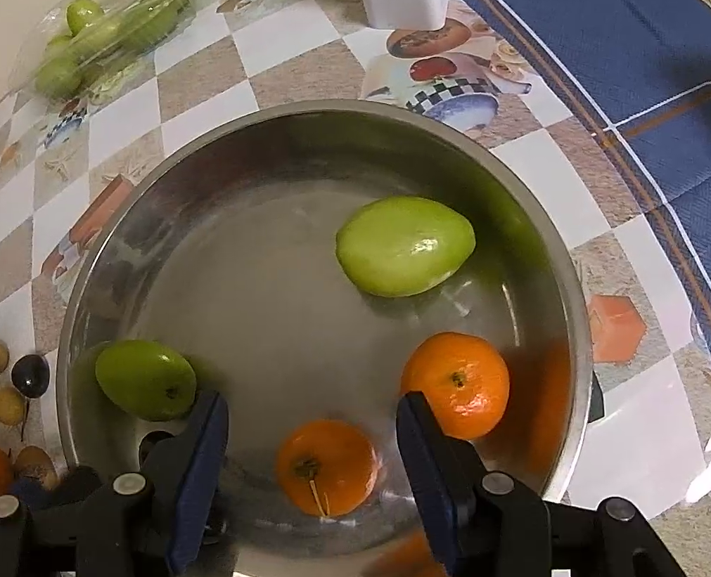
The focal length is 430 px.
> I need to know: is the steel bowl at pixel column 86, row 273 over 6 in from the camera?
Yes.
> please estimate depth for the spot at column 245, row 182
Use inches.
8.3 in.
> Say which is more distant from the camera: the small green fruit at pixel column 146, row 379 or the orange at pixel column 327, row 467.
The small green fruit.
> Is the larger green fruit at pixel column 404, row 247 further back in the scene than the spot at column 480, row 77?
No.
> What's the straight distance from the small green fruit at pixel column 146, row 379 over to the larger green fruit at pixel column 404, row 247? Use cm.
12.1 cm.
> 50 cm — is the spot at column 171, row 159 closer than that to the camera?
Yes.
